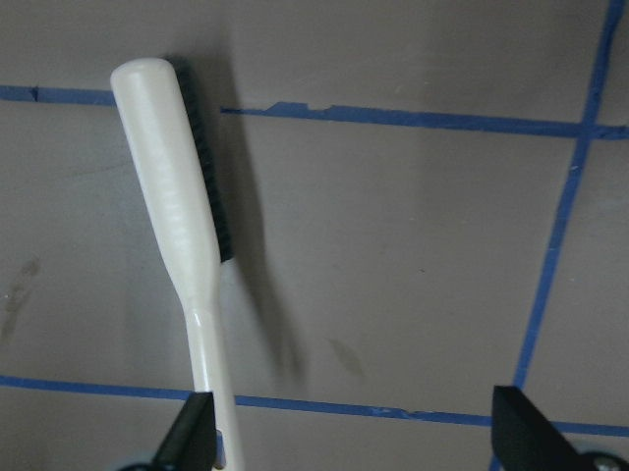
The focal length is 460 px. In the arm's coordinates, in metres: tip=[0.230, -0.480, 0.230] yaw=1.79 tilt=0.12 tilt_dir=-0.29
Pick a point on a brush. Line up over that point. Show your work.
Brush: pixel (144, 85)
Spot straight below the gripper: (346, 246)
Gap right in the image ≈ -0.133 m
Gap up in the image ≈ 0.127 m
Image right, in the arm's axes = (cos(yaw), sin(yaw)) = (cos(1.79), sin(1.79)) = (-0.217, 0.976)
Image up, in the arm's axes = (-sin(yaw), cos(yaw)) = (-0.976, -0.217)
Move = gap right × image right + gap up × image up = -0.133 × (-0.217, 0.976) + 0.127 × (-0.976, -0.217) = (-0.095, -0.157) m
Target = tip + move = (0.230, -0.480) + (-0.095, -0.157) = (0.135, -0.637) m
Distance to move = √((-0.095)² + (-0.157)²) = 0.184 m
Already lined up (within 0.02 m)? 0.184 ≥ 0.02, so no
